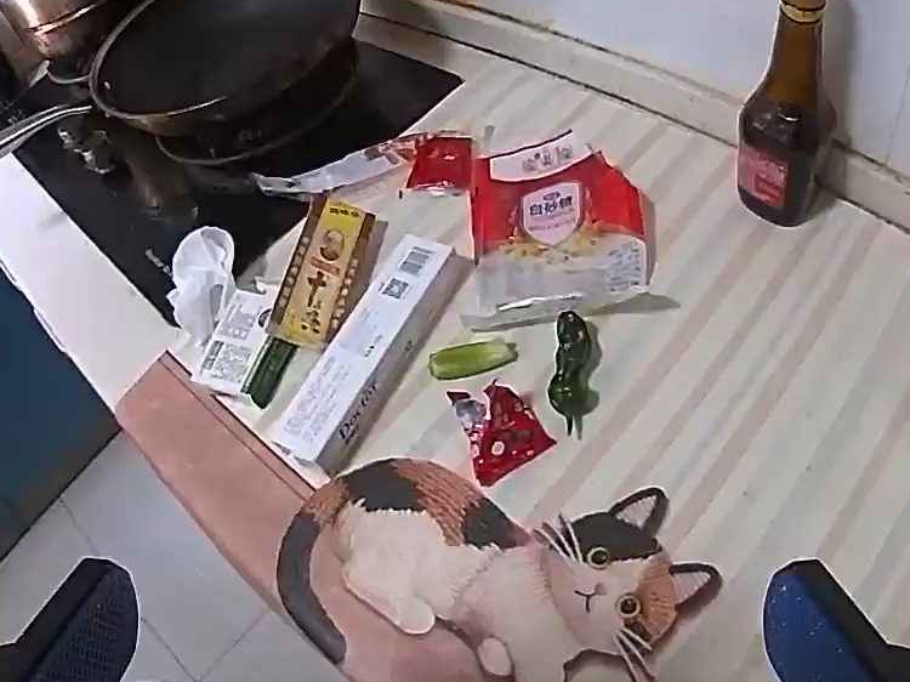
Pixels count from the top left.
If you push the sauce bottle near [781, 111] toward the centre of the photo, on which side of it are you, left or right?
right

Suppose something hits the dark green pepper near [569, 365] on the side opposite the sauce bottle near [781, 111]. Does the dark green pepper near [569, 365] move left or right in the image?
right

Would the NumPy slice img[:, :img.shape[1] // 2] include the crumpled tissue?
yes

